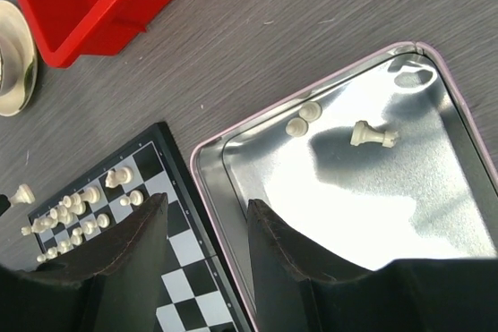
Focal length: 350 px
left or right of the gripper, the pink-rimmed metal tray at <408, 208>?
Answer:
right
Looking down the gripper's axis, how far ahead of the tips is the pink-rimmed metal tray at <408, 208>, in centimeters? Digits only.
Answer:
5.5
